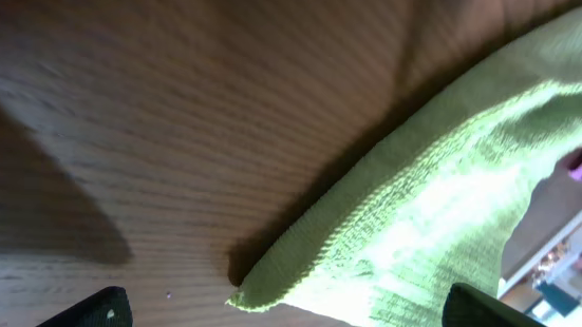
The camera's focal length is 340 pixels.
Along the line the hand is pointing, how far ahead of the fingertips does the cloth at (440, 242) lie? 5.6 inches.
Is the cloth at (440, 242) found on the right side of the jaws from the camera's view? Yep.
